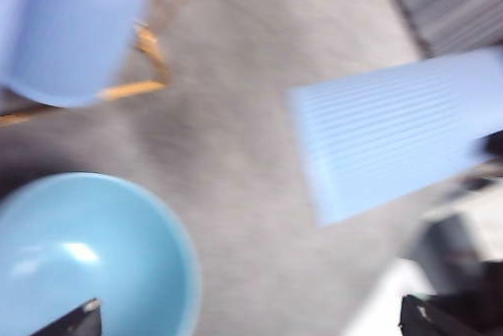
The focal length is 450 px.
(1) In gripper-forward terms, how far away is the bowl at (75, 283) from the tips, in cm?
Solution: about 13.4cm
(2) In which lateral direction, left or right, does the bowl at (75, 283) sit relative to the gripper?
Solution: left
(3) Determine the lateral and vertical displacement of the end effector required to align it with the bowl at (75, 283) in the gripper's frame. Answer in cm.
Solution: left 10.7cm, then down 7.0cm
